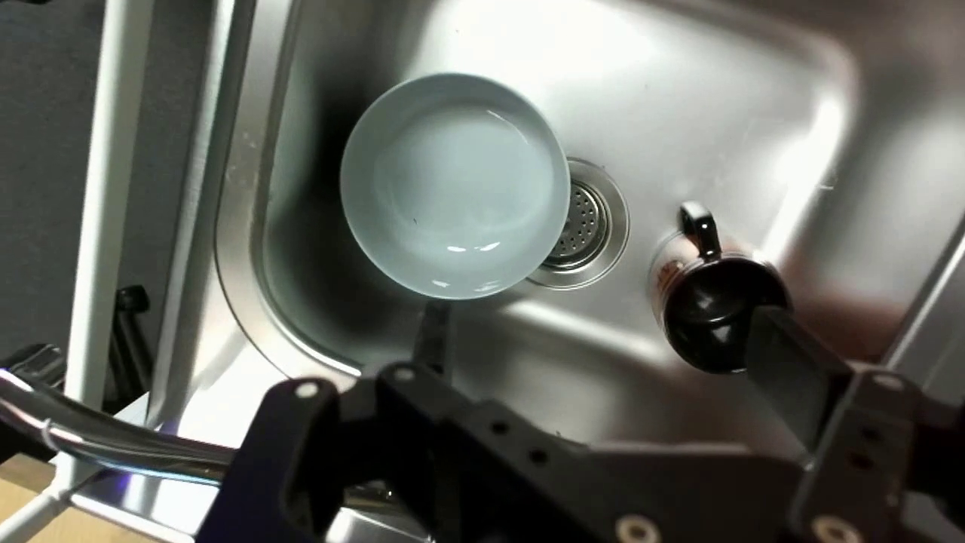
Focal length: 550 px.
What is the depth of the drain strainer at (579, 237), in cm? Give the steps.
Physical size ≈ 7.2 cm
Opposite edges: (569, 267), (595, 192)
Size in the image = √((595 - 569)² + (267 - 192)²) = 79 px
Distance = focal length · physical size / size in the image = 550 · 7.2 / 79 = 50.1 cm
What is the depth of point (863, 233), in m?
0.47
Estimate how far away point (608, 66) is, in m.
0.46
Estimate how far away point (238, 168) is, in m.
0.36
